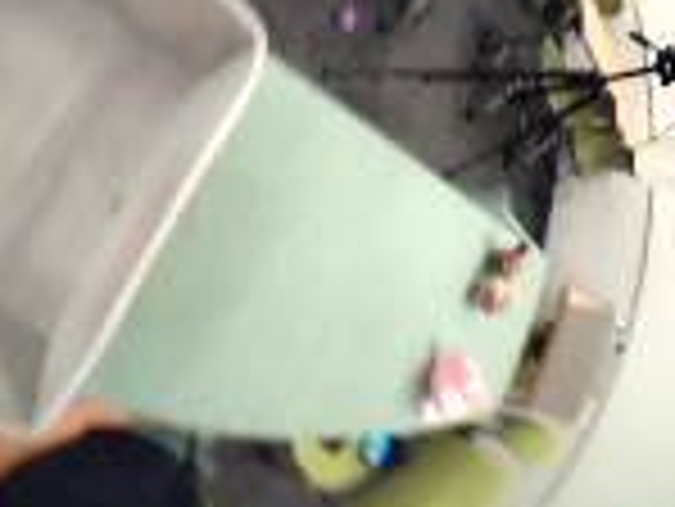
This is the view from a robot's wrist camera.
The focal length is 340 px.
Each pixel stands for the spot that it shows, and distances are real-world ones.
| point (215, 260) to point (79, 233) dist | 15.4 cm |
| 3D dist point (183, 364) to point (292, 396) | 16.2 cm |
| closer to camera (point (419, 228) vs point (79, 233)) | point (79, 233) |
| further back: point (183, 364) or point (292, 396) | point (292, 396) |
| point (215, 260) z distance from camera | 37.5 cm |
